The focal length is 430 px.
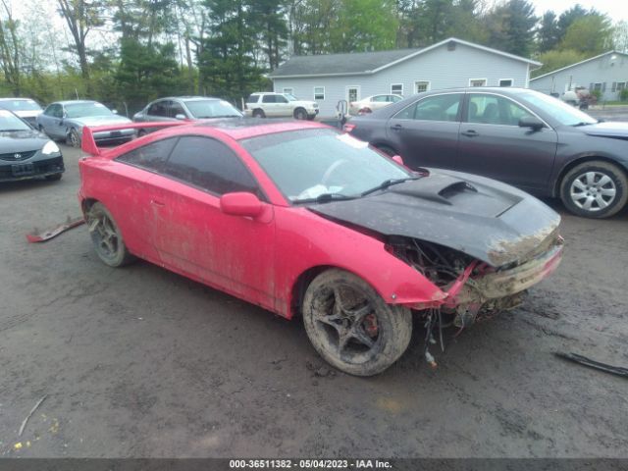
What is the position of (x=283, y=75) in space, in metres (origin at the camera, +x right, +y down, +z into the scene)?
(-2.35, -12.20, 32.97)

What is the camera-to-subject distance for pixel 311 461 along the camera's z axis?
6.98 feet

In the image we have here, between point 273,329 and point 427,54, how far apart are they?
30346mm

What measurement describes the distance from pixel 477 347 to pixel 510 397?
50 cm

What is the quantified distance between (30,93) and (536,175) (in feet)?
118

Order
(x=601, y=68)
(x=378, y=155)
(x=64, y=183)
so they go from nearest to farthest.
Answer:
(x=378, y=155)
(x=64, y=183)
(x=601, y=68)

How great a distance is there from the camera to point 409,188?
3.08 metres

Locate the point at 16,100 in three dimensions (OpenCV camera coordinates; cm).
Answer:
(-1221, -553, 1778)

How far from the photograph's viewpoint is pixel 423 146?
21.2ft

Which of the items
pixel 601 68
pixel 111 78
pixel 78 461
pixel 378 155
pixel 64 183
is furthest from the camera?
pixel 601 68

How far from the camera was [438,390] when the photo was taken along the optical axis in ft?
8.44

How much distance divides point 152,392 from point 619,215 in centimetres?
584

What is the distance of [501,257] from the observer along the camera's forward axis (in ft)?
7.85

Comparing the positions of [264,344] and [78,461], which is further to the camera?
[264,344]

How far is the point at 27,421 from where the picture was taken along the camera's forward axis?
7.97 ft

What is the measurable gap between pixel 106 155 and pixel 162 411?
287 cm

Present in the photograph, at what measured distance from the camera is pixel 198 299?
147 inches

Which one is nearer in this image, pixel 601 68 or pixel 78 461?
pixel 78 461

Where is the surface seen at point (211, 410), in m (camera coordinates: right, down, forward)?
(-0.58, 0.99, 2.46)

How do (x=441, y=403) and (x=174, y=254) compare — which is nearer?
(x=441, y=403)

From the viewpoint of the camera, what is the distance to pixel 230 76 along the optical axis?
3391cm

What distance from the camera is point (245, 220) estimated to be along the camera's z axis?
2.95 m

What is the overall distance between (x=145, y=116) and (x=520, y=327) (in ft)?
42.2
